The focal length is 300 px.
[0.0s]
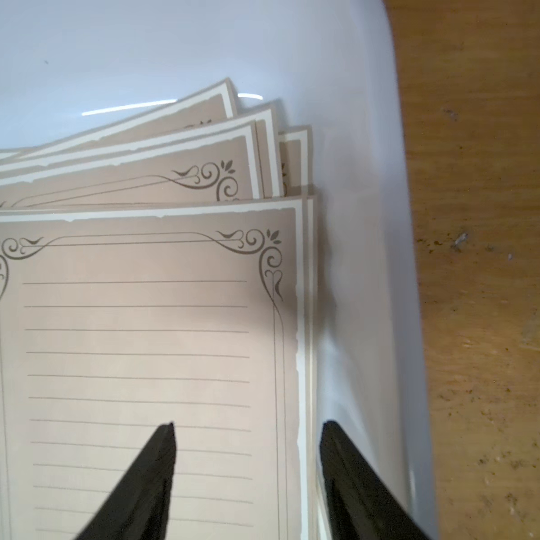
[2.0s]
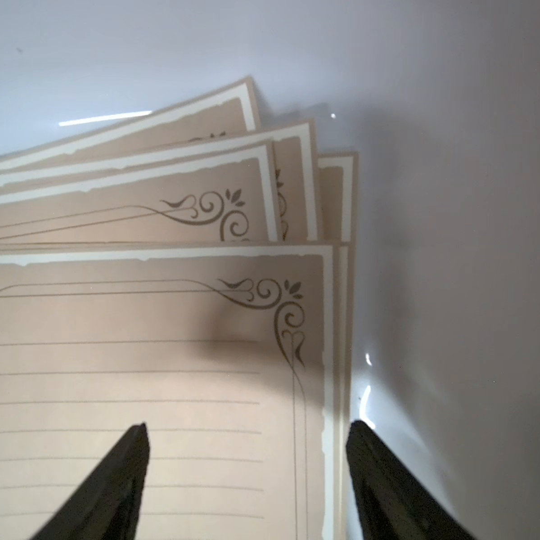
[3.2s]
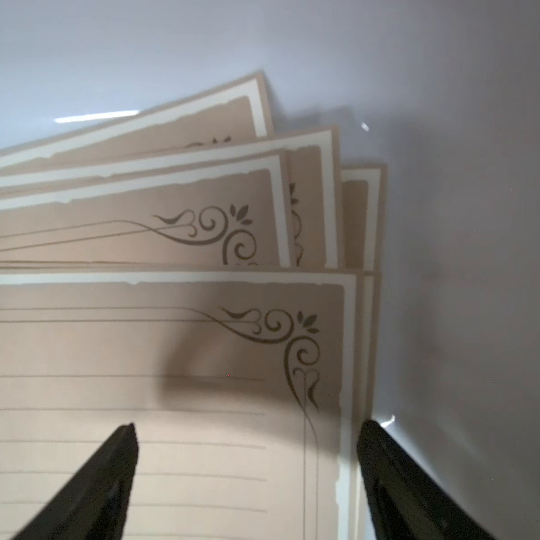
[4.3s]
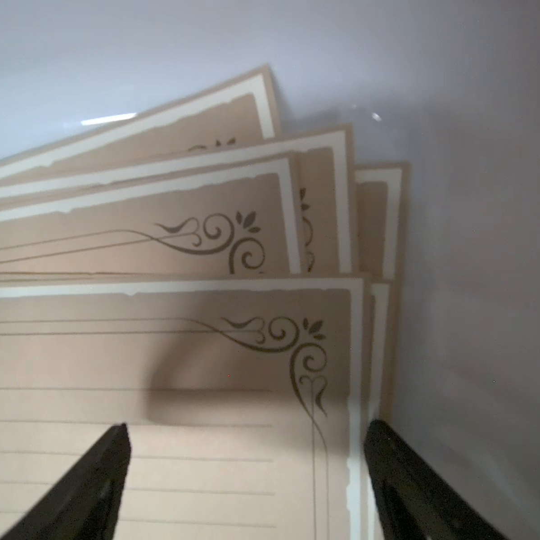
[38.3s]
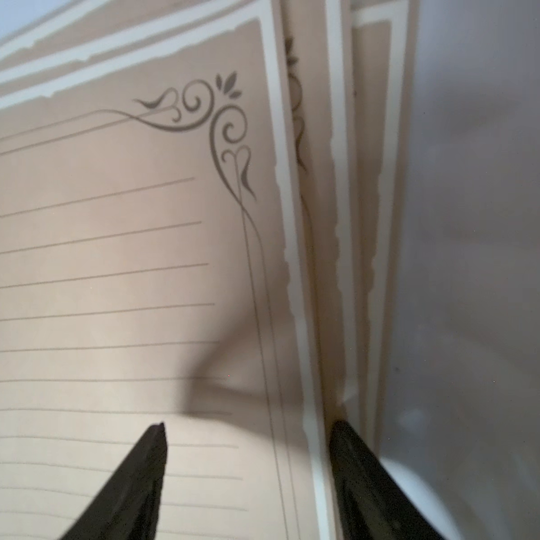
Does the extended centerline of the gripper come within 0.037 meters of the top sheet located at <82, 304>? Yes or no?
no
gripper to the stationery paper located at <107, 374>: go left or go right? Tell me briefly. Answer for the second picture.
Left.
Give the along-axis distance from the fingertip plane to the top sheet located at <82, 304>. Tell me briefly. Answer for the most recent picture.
0.024 meters ahead.
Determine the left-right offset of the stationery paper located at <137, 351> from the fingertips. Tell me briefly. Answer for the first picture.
Maybe 0.055 meters left.
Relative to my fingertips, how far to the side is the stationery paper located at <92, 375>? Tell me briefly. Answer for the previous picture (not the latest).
Roughly 0.051 meters left for the stationery paper located at <92, 375>.
